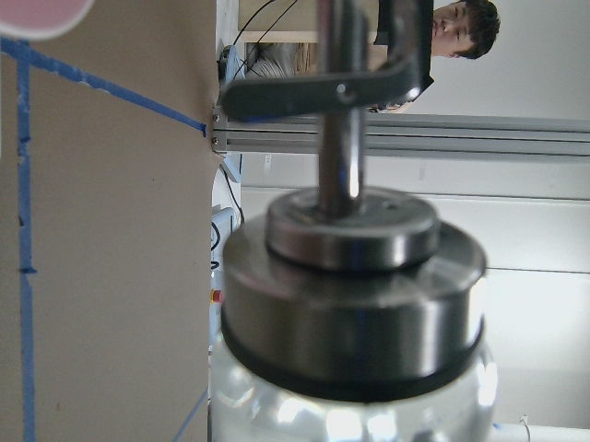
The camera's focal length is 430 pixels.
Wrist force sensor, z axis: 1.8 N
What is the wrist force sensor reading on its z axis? 1.8 N
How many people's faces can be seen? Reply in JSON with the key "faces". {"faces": 1}
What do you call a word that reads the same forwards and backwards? A palindrome
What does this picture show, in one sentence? A sideways view of a shiny object with a metal top, a rod and a dark lever close to the camera, with a brown surface marked with blue tape, a metal rail and someone in the background.
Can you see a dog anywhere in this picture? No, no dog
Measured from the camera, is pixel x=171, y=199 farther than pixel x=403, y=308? yes
